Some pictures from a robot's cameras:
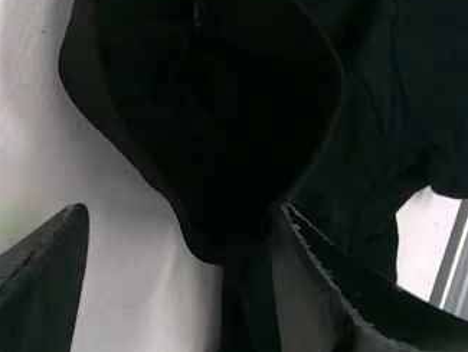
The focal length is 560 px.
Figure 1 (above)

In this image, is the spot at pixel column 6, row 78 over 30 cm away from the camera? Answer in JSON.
{"answer": false}
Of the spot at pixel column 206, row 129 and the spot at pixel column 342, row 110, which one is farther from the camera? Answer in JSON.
{"answer": "spot at pixel column 342, row 110"}
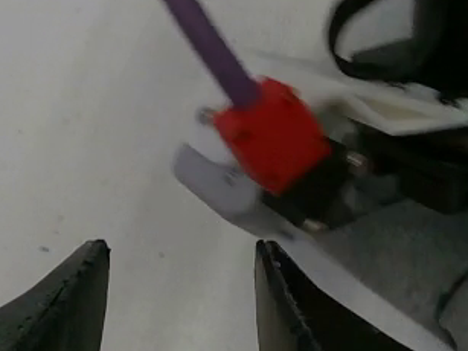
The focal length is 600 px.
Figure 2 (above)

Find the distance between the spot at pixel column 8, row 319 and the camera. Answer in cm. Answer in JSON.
{"answer_cm": 9.4}
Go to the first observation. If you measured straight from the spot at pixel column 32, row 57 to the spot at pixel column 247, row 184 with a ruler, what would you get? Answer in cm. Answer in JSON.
{"answer_cm": 8.1}
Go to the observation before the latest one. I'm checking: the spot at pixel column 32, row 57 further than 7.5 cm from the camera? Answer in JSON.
{"answer": true}
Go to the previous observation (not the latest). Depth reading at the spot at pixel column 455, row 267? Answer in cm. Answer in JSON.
{"answer_cm": 33.5}
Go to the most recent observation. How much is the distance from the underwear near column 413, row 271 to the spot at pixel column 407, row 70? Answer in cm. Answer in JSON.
{"answer_cm": 12.0}
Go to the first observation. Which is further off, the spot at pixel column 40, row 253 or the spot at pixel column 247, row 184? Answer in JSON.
{"answer": "spot at pixel column 247, row 184"}
